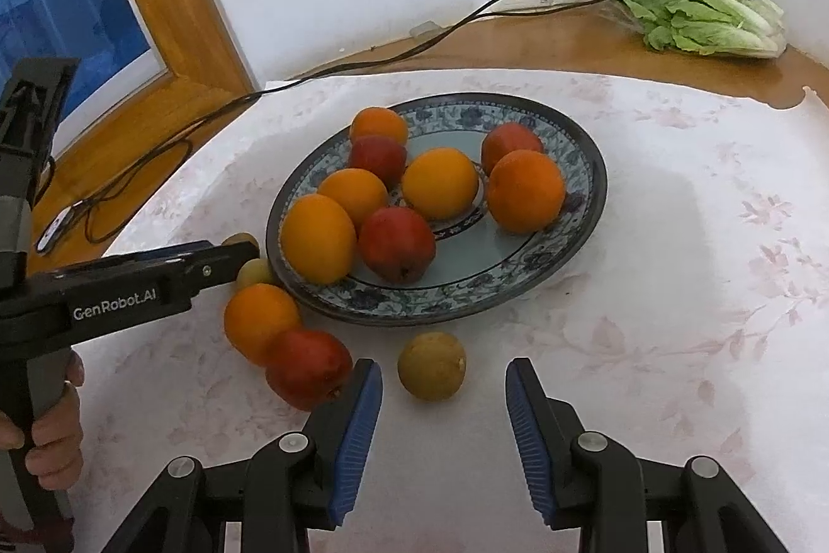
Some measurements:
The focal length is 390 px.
Question: Which direction, left or right as seen in the image, should the red fruit seen at (398, 240) be nudged to get it closer to the bagged lettuce?
Answer: Right.

Question: If this photo were placed immediately to the left of another photo, would the bagged lettuce be closer to the join than to this photo's outer edge?
Answer: Yes.

Question: Plotting raw top-origin pixel (x, y) centers on a standard y-up chart, which point sits nearer the chart's bottom, the red apple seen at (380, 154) or the red fruit seen at (398, 240)?
Answer: The red apple.

